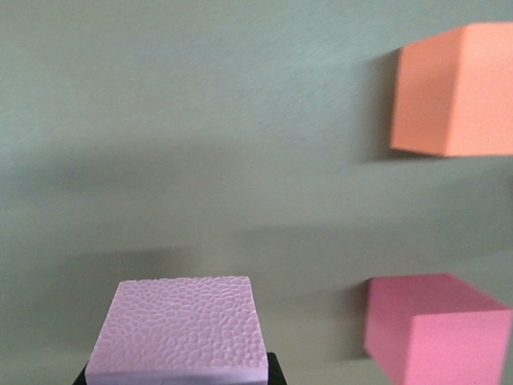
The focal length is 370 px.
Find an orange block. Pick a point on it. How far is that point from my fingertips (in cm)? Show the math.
Where the fingertips would meet: at (184, 367), depth ≈ 16.4 cm
Orange block: at (454, 85), depth ≈ 18.1 cm
Ahead = object depth - fingertip depth = 18.1 - 16.4 = 1.7 cm
Right of the fingertips ≈ 13.2 cm
Down from the fingertips ≈ -13.2 cm
Total distance = √(ahead² + right² + down²) = √(1.7² + 13.2² + (-13.2)²) = 18.7 cm
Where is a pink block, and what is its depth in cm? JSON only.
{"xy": [437, 333], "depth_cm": 22.2}
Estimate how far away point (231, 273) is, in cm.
27.2
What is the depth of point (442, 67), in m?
0.189
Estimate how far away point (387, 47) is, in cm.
22.9
